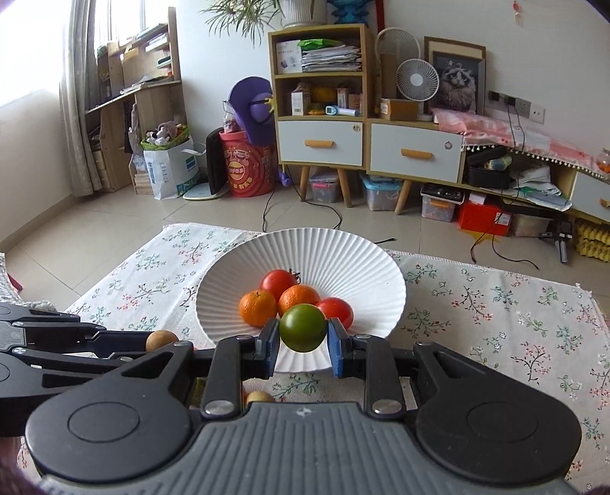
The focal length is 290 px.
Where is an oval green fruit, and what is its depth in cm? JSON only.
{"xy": [304, 322], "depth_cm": 13.3}
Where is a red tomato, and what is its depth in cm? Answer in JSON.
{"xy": [333, 306], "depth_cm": 23.4}
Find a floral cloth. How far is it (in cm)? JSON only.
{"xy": [541, 332], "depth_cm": 23.2}
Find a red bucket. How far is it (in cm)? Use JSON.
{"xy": [251, 165], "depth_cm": 130.7}
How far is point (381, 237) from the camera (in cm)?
102.5
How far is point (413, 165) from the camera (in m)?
0.992
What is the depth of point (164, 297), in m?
0.332
